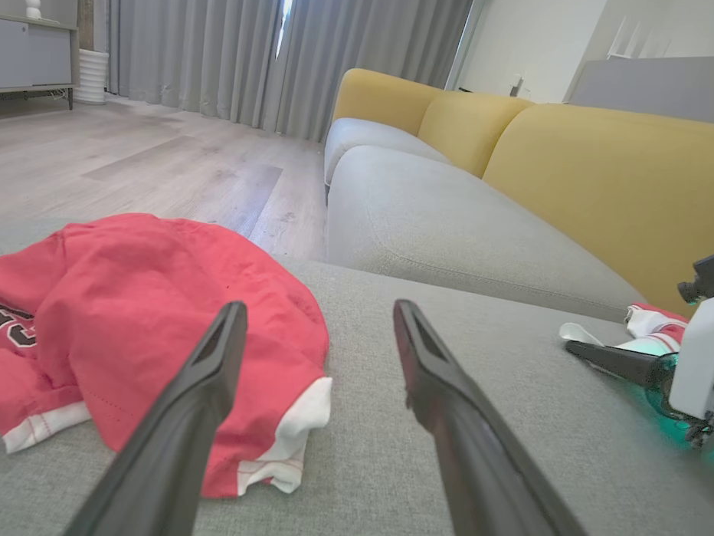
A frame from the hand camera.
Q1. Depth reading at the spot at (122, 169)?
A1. 155 cm

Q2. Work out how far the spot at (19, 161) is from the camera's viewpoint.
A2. 133 cm

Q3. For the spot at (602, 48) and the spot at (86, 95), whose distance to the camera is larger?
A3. the spot at (86, 95)

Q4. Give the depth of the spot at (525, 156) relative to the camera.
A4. 136 cm

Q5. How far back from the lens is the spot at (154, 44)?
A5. 303 cm

